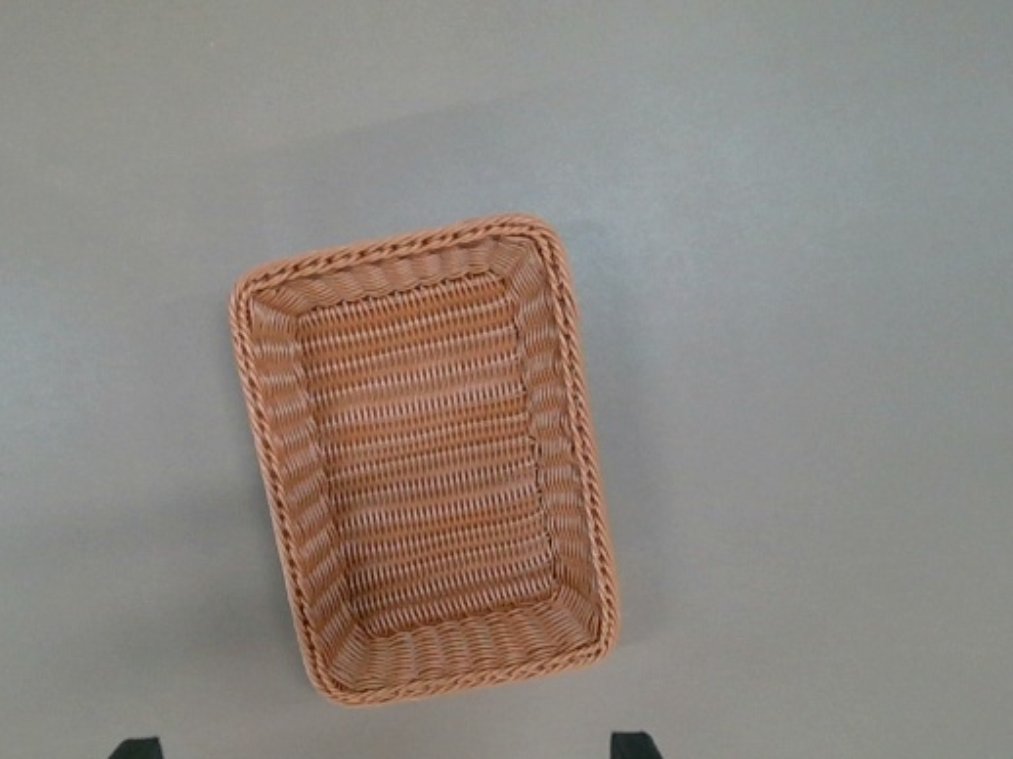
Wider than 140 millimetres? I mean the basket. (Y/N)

Y

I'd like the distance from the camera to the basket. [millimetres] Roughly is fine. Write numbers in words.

six hundred two millimetres

